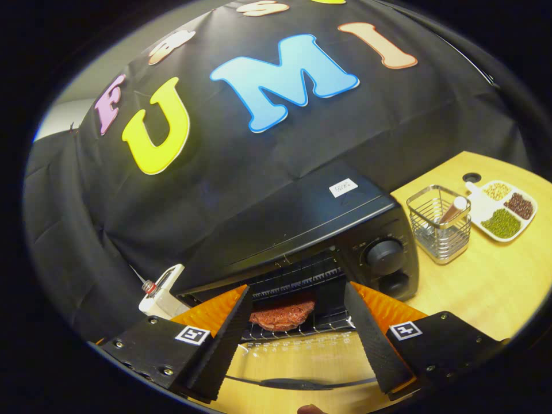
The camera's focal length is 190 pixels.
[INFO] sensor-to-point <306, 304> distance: 7.8 inches
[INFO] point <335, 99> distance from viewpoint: 14.8 inches
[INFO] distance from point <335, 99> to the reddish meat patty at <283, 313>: 20.4 inches
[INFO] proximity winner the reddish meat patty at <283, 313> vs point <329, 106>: the reddish meat patty at <283, 313>
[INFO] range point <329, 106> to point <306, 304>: 18.9 inches
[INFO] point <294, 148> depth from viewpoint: 18.4 inches
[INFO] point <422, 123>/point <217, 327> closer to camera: point <217, 327>
